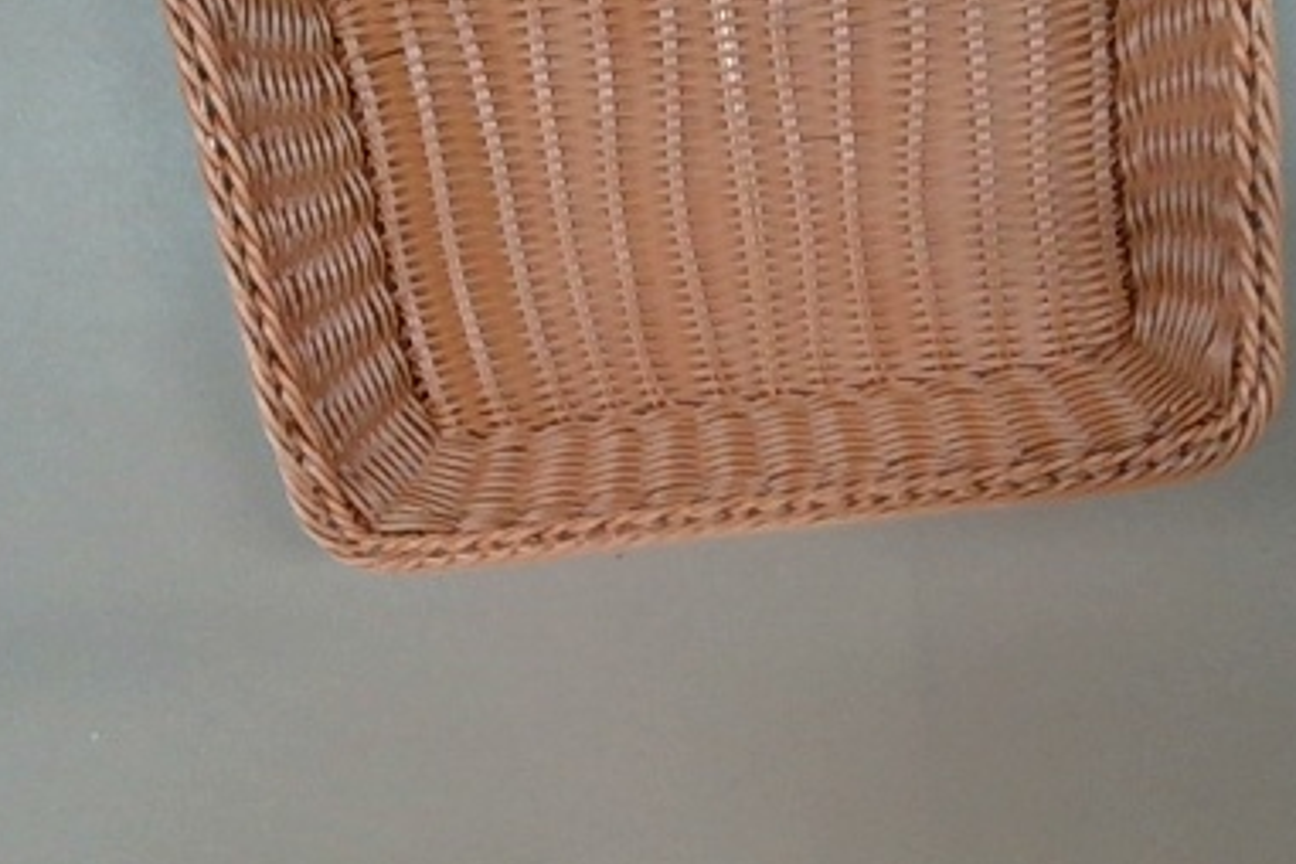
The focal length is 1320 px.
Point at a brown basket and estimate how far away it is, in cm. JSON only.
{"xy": [726, 134], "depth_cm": 48.0}
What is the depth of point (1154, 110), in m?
0.461
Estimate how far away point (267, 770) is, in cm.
55.7
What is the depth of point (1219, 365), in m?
0.457
